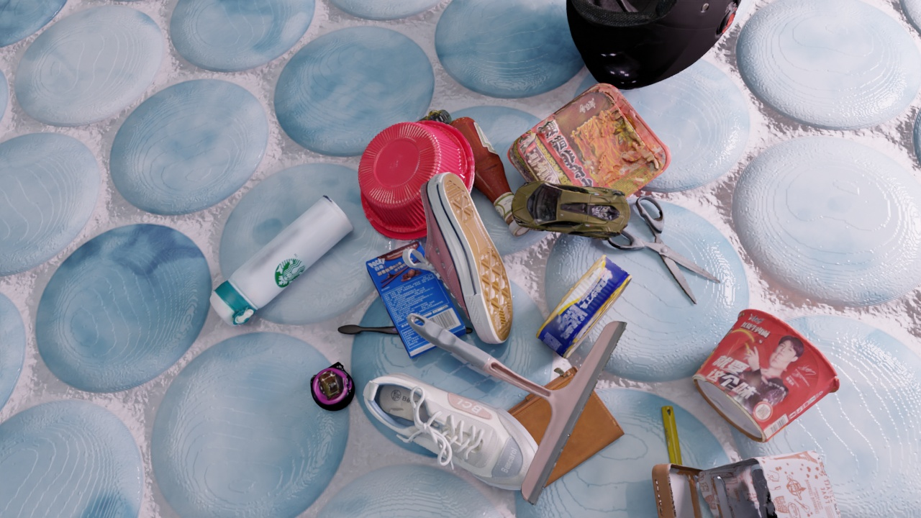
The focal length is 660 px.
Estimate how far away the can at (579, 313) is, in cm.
87.7
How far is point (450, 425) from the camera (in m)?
0.767
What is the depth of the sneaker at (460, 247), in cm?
89.4
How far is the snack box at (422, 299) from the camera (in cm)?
92.3
